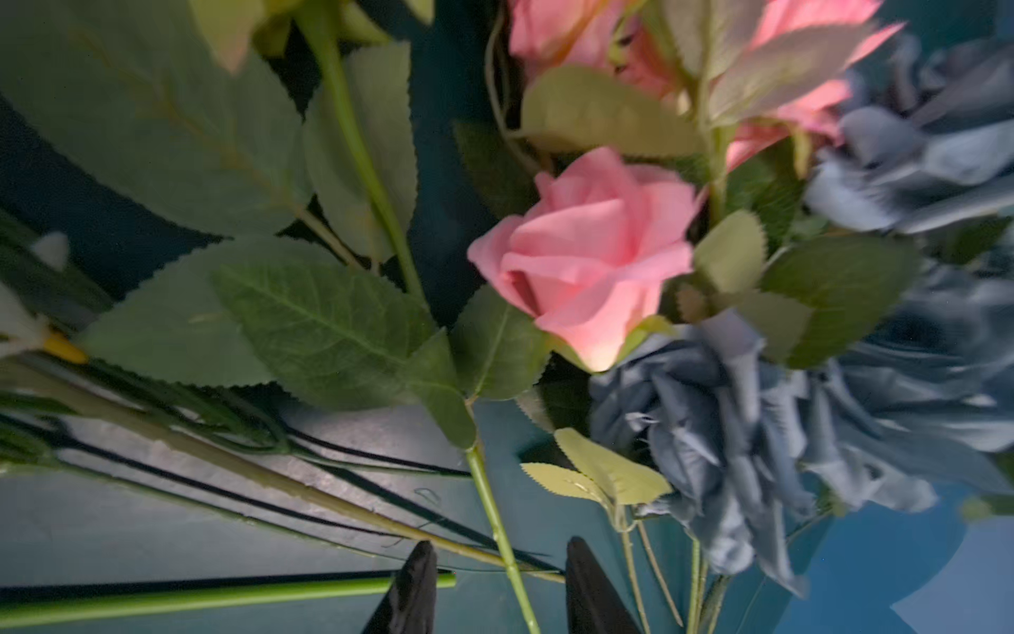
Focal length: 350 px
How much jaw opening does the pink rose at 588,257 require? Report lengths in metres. Approx. 0.050 metres
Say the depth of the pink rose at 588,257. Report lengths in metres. Approx. 0.085 metres
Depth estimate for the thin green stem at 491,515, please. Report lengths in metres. Approx. 0.147 metres
